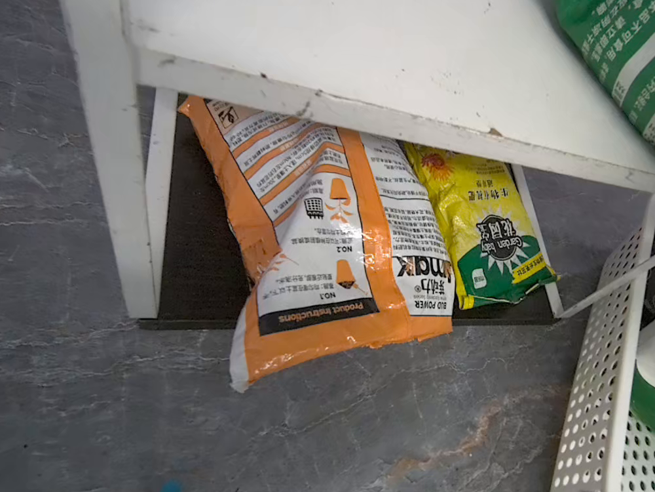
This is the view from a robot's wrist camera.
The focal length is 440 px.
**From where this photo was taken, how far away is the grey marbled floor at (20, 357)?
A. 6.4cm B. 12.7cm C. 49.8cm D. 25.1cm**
D

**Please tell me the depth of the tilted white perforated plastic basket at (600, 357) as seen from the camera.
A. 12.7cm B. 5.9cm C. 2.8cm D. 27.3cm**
D

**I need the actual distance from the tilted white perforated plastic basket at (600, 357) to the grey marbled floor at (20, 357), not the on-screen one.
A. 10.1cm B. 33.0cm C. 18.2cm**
B

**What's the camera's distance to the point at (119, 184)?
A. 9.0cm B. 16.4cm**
B

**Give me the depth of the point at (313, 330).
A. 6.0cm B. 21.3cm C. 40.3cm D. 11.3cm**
B

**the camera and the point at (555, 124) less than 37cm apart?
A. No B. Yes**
B

